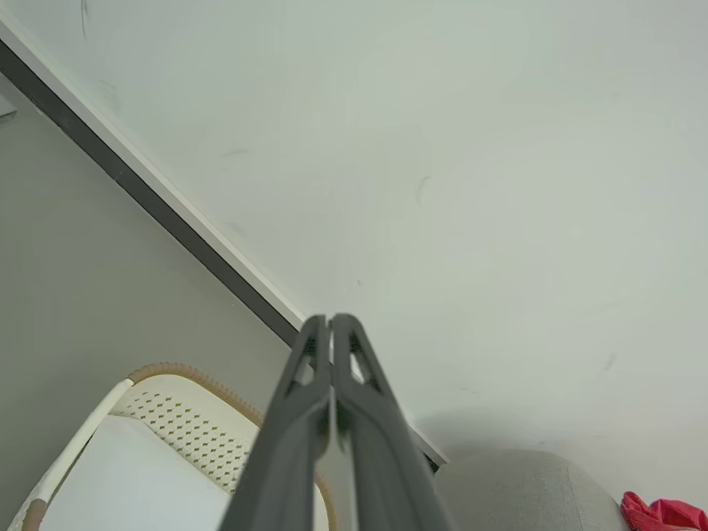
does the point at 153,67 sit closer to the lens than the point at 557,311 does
yes
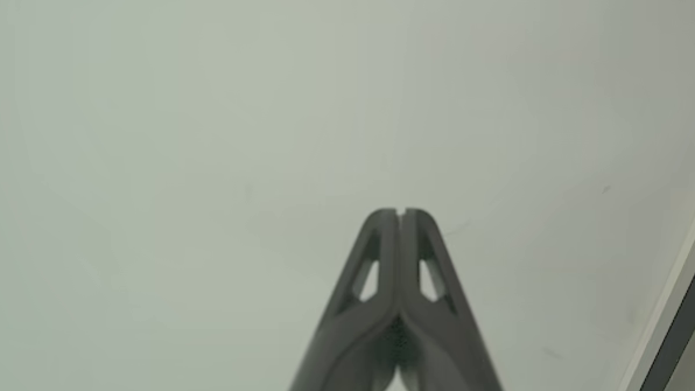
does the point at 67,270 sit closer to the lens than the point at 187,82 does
no
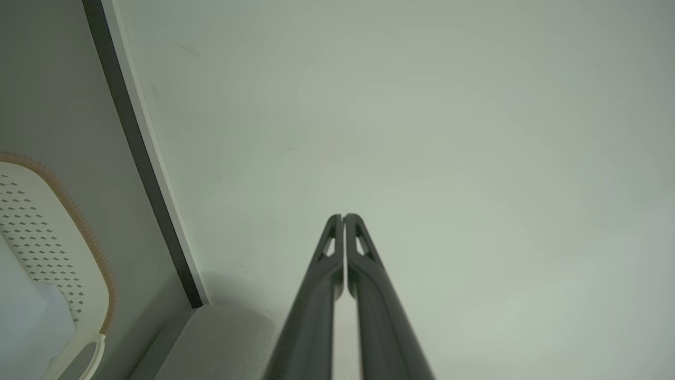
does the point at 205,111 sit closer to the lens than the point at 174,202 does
yes
